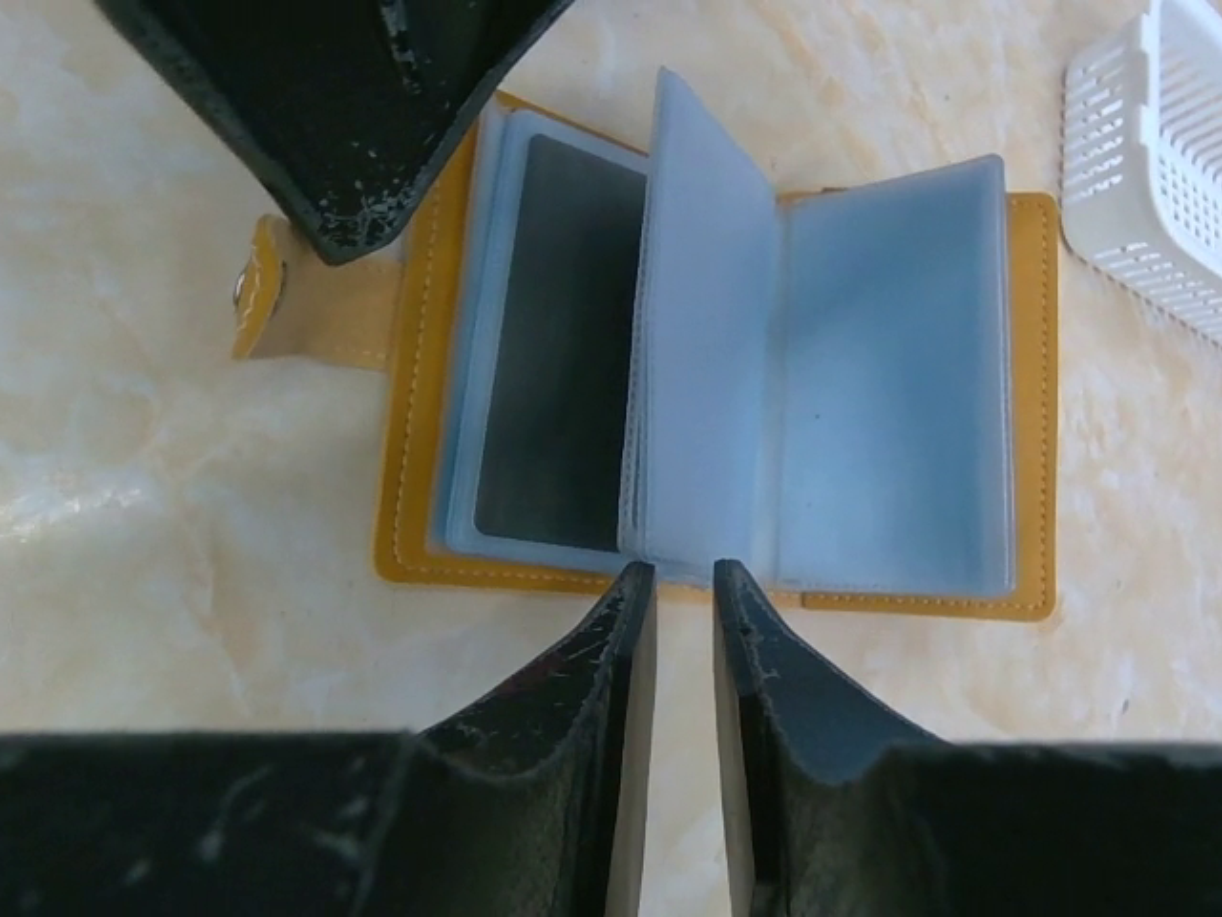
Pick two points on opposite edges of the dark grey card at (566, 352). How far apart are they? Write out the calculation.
Real size ≈ 8.5 cm
Endpoints: (544, 541), (590, 156)
Size in the image = √((590 - 544)² + (541 - 156)²) = 388 px
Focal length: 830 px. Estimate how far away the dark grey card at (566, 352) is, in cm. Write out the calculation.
Depth = focal length × real size / size in the image = 830 × 8.5 / 388 = 18.2 cm
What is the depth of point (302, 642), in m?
0.147
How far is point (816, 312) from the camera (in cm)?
18.9
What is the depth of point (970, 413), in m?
0.171
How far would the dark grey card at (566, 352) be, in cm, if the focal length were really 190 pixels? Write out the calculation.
Depth = focal length × real size / size in the image = 190 × 8.5 / 388 = 4.2 cm
